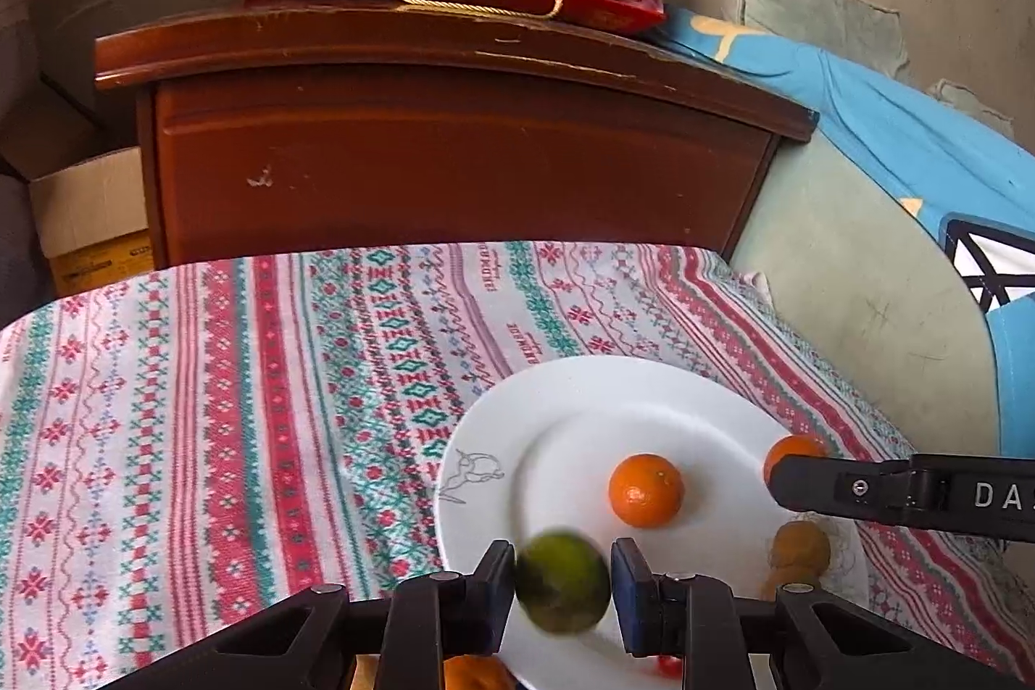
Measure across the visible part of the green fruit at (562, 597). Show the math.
Actual span ≈ 2.9 cm
Opposite edges: (559, 531), (565, 634)
Apparent span = √((565 − 559)² + (634 − 531)²) = 103 px
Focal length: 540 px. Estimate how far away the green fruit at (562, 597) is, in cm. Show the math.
Distance from the camera = focal length × actual span / apparent span = 540 × 2.9 / 103 = 15.2 cm
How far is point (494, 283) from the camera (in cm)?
33.7
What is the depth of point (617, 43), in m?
0.266
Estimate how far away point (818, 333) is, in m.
0.405
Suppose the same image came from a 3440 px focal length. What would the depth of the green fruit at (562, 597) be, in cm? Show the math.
Distance from the camera = focal length × actual span / apparent span = 3440 × 2.9 / 103 = 96.9 cm
